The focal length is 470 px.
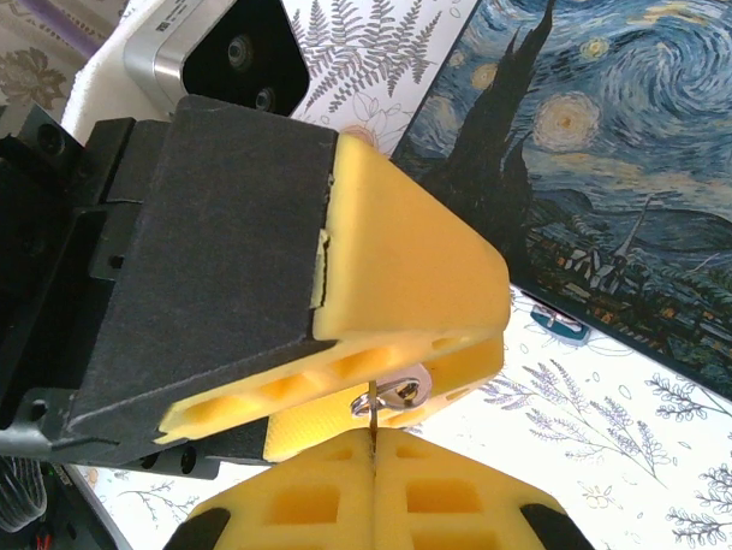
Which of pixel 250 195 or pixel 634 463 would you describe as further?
pixel 634 463

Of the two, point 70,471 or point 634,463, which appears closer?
point 634,463

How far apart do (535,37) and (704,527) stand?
0.207 metres

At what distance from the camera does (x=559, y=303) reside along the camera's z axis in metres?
0.160

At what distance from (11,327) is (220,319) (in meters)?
0.044

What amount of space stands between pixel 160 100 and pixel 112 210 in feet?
0.155

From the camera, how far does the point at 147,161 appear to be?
9.2 cm

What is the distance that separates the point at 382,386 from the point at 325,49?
0.308 meters

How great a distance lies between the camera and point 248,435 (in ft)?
0.378

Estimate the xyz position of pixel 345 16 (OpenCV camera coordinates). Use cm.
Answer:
(-1.5, -18.5, 33.4)

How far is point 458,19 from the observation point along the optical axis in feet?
0.944

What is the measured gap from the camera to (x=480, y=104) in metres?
0.188

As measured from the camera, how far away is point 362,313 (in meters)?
0.063

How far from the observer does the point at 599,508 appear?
20.7 cm

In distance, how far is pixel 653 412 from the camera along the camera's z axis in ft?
0.667

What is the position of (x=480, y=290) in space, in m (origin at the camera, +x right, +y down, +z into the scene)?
(0.019, 0.003, 0.079)

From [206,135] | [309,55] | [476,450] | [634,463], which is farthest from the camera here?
[309,55]
